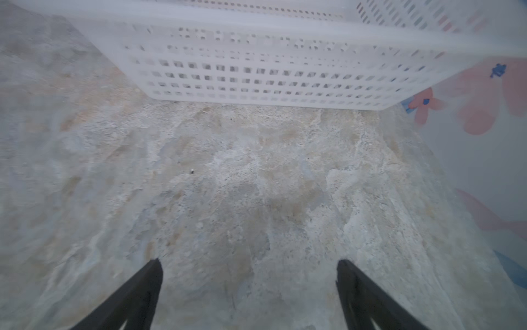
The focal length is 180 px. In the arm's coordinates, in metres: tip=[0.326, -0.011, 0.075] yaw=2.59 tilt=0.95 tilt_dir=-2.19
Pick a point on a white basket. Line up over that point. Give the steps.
White basket: pixel (256, 71)
Going straight down, the gripper lands at: (245, 269)
Error right in the image ~ 0.001 m
Error up in the image ~ 0.136 m
Image right, in the arm's axes = (cos(yaw), sin(yaw)) = (cos(2.59), sin(2.59)) = (-0.852, 0.524)
Image up, in the arm's axes = (-sin(yaw), cos(yaw)) = (-0.524, -0.852)
Move = error right * image right + error up * image up = 0.001 * (-0.852, 0.524) + 0.136 * (-0.524, -0.852) = (-0.072, -0.115) m
Target = tip + move = (0.326, -0.011) + (-0.072, -0.115) = (0.254, -0.126) m
Distance to move = sqrt((-0.072)**2 + (-0.115)**2) = 0.136 m
Lined up already (within 0.02 m)? 0.136 >= 0.02, so no
